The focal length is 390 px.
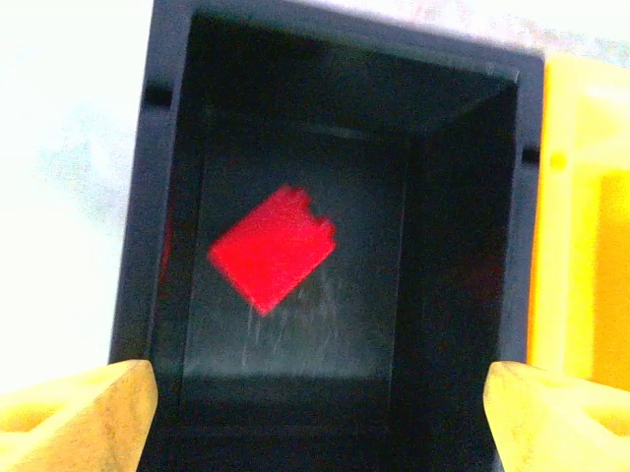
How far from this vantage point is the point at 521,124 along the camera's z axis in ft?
0.400

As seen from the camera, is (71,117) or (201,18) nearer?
(201,18)

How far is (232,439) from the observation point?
0.552 feet

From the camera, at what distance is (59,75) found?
0.539 ft

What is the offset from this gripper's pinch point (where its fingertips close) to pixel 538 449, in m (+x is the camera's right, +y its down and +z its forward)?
(0.041, 0.011, -0.023)

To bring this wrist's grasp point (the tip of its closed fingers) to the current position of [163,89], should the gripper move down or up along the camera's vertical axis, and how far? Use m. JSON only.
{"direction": "up", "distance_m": 0.067}

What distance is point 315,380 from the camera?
18.2cm

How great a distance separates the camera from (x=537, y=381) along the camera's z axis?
0.077m

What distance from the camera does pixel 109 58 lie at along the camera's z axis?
16.9 cm

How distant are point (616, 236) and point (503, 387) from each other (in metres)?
0.178

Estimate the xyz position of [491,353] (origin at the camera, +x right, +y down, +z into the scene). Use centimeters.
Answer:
(5.6, 3.7, 12.2)

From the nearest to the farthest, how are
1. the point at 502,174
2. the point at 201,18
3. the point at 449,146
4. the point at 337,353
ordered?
1. the point at 201,18
2. the point at 502,174
3. the point at 449,146
4. the point at 337,353

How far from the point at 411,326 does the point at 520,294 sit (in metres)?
0.063

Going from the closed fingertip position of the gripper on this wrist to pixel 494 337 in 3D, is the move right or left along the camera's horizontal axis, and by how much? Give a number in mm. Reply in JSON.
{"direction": "right", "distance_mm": 55}

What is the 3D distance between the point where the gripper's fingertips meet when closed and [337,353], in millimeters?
93

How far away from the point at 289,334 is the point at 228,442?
0.171 feet

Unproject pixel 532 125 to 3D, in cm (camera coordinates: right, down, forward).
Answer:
(6.9, -3.5, 12.3)

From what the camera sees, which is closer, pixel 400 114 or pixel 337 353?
pixel 400 114

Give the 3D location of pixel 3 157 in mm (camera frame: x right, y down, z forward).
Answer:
(-129, -32, 159)

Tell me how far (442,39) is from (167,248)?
0.336ft

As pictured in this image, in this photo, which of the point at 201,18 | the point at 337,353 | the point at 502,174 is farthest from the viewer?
the point at 337,353

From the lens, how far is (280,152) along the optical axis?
182 millimetres

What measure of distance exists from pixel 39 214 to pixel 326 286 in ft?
0.419

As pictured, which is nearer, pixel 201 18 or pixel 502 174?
pixel 201 18

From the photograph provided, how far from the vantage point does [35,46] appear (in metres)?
0.162

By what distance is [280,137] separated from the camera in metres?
0.182

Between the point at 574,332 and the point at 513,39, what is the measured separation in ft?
0.549
